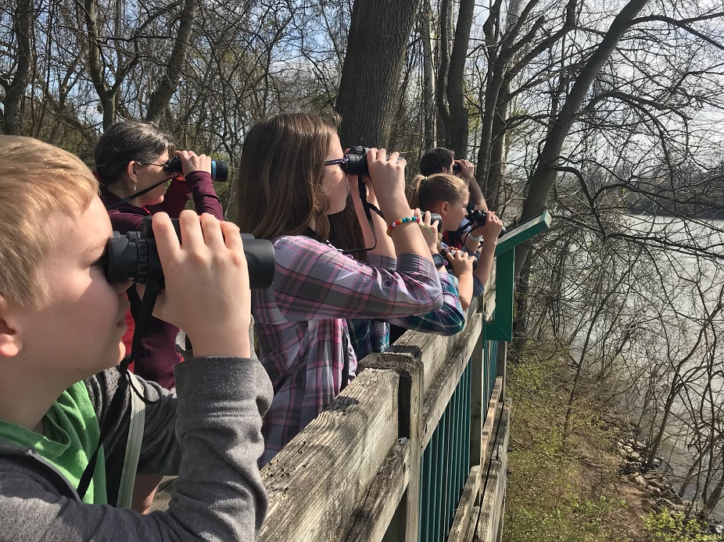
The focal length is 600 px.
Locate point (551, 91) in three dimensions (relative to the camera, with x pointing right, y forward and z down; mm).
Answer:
(2564, 8036, -2427)

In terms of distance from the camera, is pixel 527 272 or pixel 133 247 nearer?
pixel 133 247

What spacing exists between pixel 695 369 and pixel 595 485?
224cm

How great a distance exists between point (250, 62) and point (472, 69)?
135 inches

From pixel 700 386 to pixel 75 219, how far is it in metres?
9.27

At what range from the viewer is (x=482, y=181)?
7948 millimetres

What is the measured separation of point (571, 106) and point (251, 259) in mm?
7321

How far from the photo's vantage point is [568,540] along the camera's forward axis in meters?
4.54

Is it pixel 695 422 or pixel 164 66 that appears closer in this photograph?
pixel 164 66

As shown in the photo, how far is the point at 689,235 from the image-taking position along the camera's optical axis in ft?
24.6

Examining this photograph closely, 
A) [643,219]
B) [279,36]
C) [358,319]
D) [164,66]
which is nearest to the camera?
[358,319]

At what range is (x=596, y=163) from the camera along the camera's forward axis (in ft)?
26.5

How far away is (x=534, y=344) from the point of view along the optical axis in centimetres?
977

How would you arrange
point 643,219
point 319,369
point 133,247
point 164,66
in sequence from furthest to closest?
point 643,219
point 164,66
point 319,369
point 133,247

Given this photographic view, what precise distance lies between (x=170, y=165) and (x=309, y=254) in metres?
1.34

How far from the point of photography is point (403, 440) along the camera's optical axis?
1529mm

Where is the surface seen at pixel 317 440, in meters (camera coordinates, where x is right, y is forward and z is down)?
(-0.08, 1.07, 0.30)

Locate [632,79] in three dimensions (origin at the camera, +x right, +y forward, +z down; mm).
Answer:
(3597, 7899, -2556)

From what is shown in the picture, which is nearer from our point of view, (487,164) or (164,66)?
(164,66)

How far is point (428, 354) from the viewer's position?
5.96 ft

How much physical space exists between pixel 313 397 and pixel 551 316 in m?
8.95

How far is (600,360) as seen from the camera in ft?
34.4

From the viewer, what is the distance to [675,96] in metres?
7.50
